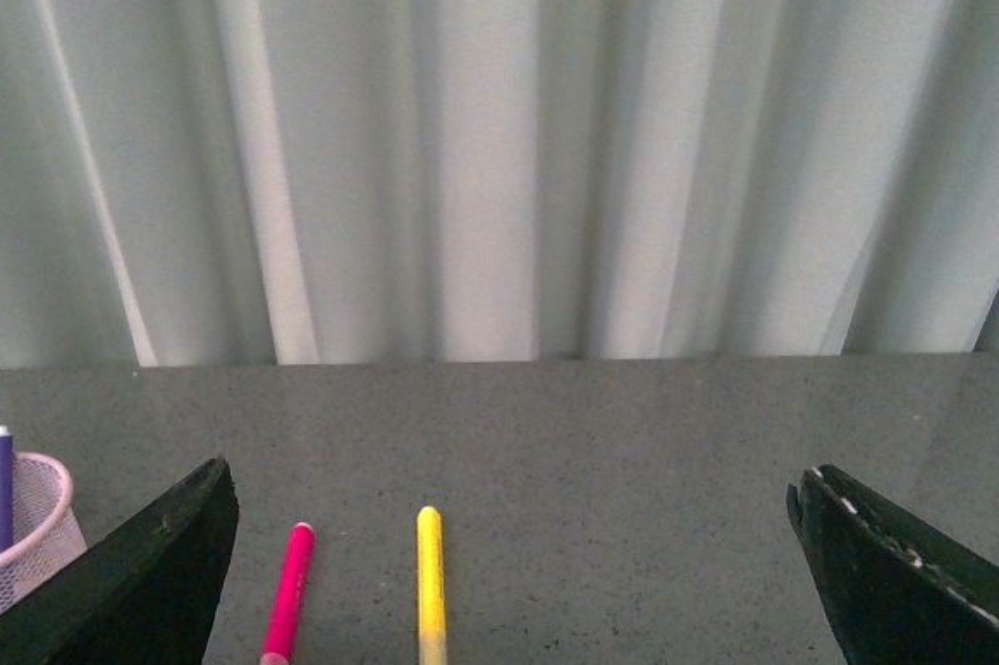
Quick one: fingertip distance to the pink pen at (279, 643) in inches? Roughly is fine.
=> 13in
